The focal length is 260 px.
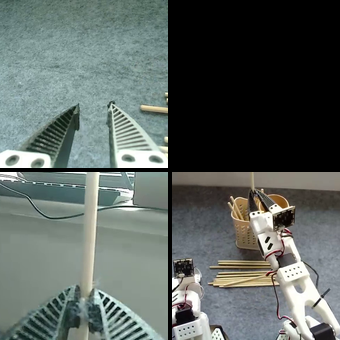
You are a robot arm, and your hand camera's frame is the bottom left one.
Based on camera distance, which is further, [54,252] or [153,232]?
[54,252]

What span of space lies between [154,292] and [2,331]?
334 mm

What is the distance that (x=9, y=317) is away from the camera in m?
0.543

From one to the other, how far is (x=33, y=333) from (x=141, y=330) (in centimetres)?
3.9

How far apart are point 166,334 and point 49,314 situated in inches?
13.13

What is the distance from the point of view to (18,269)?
50.6 cm

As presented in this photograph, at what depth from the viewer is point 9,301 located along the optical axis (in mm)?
535

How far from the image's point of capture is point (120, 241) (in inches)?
15.42

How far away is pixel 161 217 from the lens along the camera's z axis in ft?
1.084

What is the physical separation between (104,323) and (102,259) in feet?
1.032

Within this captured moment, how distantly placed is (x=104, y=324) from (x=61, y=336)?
0.017m

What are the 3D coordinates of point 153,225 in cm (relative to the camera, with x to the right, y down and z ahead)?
(9.2, -4.1, 33.9)

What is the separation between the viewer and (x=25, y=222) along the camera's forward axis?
1.542ft

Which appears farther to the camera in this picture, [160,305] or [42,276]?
[42,276]

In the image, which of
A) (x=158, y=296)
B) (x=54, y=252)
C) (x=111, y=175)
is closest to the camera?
(x=158, y=296)

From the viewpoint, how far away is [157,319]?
0.396 metres

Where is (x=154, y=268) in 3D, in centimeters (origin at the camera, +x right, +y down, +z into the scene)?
(10.2, 1.8, 37.6)

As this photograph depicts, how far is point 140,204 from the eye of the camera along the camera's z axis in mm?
346

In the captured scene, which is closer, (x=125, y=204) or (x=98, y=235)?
(x=125, y=204)

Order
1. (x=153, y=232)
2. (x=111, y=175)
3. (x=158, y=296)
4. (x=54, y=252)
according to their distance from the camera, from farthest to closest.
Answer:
(x=111, y=175)
(x=54, y=252)
(x=158, y=296)
(x=153, y=232)

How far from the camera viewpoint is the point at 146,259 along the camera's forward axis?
379mm

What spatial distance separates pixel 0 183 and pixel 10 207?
41 millimetres

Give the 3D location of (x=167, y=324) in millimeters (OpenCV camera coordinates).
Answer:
(125, 102, 389)
